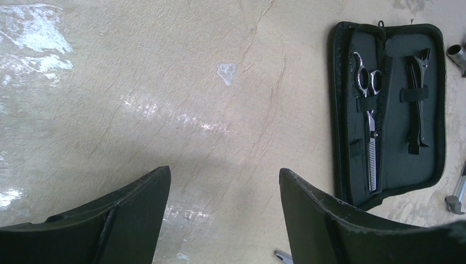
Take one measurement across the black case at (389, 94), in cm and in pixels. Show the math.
Physical size ≈ 21.2 cm
Opposite edges: (387, 27), (393, 194)
Size in the image = √((393 - 387)² + (194 - 27)²) = 167 px
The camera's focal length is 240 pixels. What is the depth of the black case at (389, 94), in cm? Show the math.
Distance = focal length × physical size / size in the image = 240 × 21.2 / 167 = 30.5 cm
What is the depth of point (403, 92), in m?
0.295
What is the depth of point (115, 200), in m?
0.089
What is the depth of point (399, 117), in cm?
30.1
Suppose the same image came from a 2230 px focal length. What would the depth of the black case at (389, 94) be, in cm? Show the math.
Distance = focal length × physical size / size in the image = 2230 × 21.2 / 167 = 283.1 cm
